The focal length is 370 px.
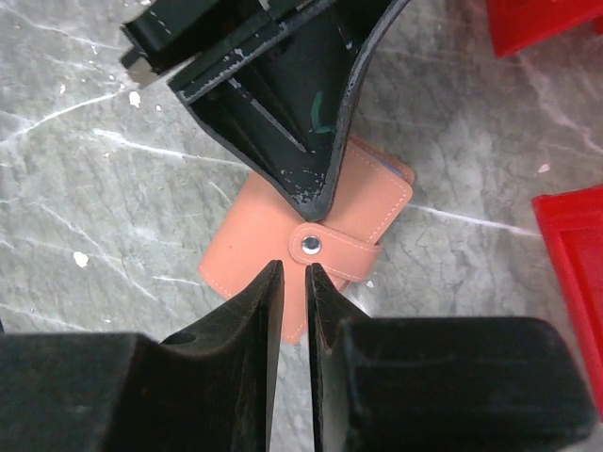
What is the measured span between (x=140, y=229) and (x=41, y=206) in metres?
0.068

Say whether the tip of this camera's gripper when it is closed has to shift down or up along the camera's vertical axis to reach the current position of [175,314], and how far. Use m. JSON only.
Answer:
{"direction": "down", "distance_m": 0.040}

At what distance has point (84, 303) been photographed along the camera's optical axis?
0.783 ft

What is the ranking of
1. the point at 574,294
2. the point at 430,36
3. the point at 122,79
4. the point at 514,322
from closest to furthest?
the point at 514,322 < the point at 574,294 < the point at 430,36 < the point at 122,79

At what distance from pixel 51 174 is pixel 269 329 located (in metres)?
0.199

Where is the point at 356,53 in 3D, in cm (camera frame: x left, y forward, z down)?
(-1.5, 11.2, -5.2)

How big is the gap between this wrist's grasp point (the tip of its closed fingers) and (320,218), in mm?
40

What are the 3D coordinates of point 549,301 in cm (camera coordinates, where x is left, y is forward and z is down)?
(-13.0, 19.8, 4.2)

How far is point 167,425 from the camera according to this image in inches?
1.63

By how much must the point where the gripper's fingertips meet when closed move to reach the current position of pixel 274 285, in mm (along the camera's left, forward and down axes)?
(8, -24, 4)

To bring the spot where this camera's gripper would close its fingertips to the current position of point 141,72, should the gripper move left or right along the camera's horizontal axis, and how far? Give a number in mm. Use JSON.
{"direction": "left", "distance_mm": 47}

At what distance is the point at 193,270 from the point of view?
0.224m

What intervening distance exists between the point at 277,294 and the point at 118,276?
0.469 feet

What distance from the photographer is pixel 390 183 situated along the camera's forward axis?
17.8cm

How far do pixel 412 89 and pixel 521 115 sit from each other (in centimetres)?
5.6

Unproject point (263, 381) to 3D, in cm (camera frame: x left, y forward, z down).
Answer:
(1.2, 9.4, 4.1)

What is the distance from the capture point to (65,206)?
229 mm

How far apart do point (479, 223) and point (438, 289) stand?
42 millimetres

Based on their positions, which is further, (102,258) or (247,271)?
(102,258)

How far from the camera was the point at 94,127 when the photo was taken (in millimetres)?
218

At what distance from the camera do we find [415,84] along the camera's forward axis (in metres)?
0.190

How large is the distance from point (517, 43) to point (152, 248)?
0.215 m

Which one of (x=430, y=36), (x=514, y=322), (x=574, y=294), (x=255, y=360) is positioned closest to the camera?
(x=514, y=322)

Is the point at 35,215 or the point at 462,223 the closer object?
the point at 462,223

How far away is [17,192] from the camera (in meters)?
0.233

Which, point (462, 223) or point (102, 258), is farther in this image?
point (102, 258)

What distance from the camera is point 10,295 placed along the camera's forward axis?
0.246 meters
